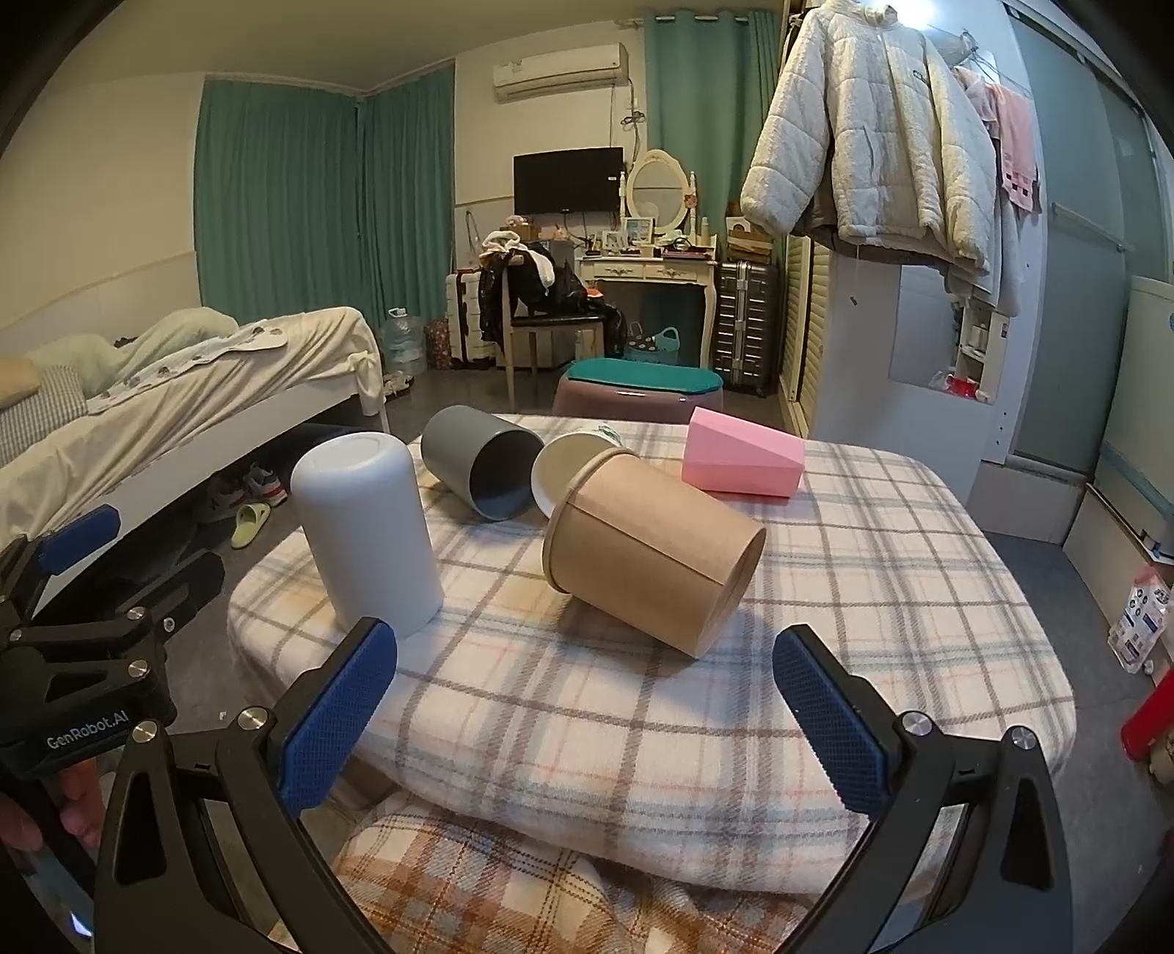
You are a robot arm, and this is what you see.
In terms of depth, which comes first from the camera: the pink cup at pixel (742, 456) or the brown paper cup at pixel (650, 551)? brown paper cup
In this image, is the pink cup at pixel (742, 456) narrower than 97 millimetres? Yes.
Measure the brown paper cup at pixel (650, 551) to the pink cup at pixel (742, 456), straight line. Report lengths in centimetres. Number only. 17.9
